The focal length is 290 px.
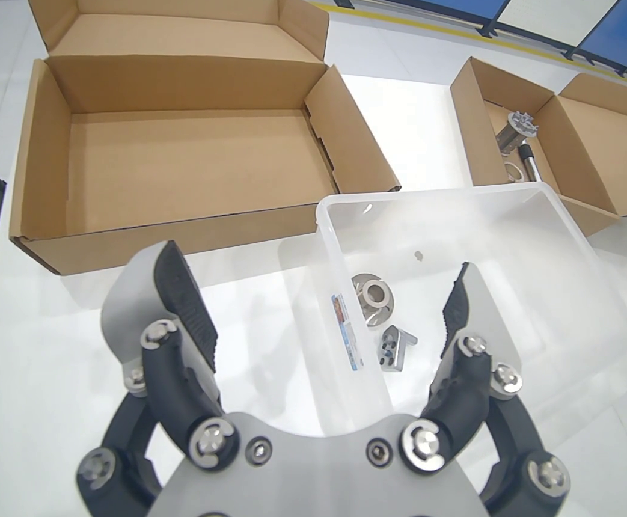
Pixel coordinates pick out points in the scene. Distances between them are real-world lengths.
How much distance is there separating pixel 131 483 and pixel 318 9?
48.9cm

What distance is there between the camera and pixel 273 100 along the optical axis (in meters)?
0.387

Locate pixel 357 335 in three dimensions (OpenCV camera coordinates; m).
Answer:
(0.030, 0.051, 0.195)

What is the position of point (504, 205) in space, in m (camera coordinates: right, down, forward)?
(0.234, -0.065, 0.351)

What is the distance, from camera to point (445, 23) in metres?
2.015

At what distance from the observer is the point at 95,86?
0.294m

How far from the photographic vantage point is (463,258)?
377mm

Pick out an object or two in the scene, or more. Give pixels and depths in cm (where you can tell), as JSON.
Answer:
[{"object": "bench", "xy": [45, 353], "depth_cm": 21.5}, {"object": "small bracket", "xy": [397, 348], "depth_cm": 28.1}, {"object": "clear bin", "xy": [528, 196]}]

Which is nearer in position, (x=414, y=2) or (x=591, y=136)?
(x=591, y=136)

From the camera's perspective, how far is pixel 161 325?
3.33 inches

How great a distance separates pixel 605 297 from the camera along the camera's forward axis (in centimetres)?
28.2

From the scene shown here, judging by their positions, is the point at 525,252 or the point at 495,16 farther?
the point at 495,16

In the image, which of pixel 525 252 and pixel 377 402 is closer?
pixel 377 402

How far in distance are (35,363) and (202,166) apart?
241 mm

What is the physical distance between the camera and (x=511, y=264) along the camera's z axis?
38.8 cm

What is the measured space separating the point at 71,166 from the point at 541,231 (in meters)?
0.539

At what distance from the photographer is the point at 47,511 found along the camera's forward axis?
0.175 metres

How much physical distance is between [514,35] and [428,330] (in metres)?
3.149
